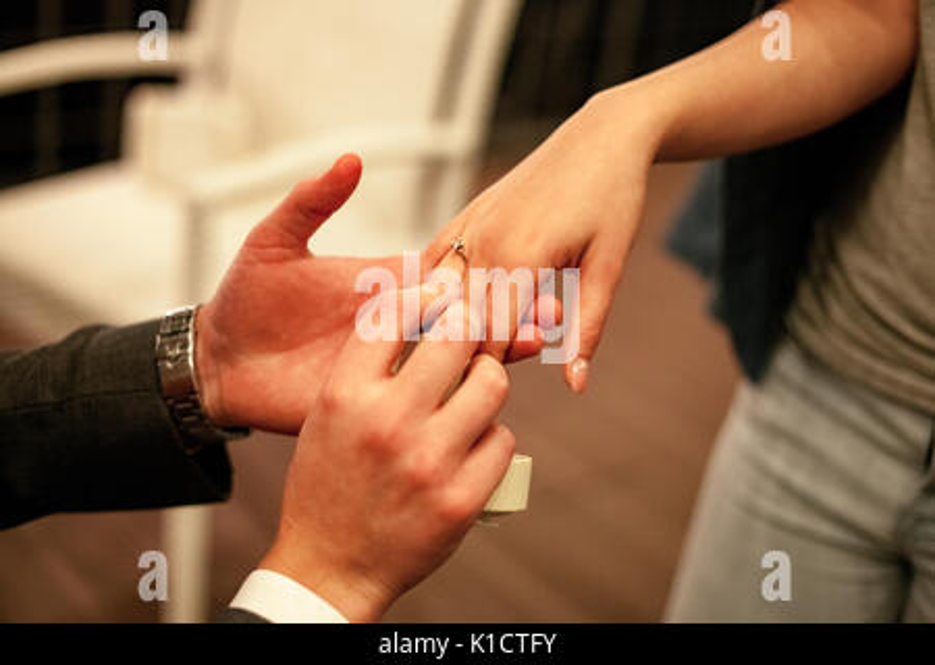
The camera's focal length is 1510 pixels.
Q1. I want to know how far the wristwatch near column 185, row 383 is from the camera.
A. 24.5 centimeters
B. 115.0 centimeters
C. 41.0 centimeters
D. 68.7 centimeters
A1. D

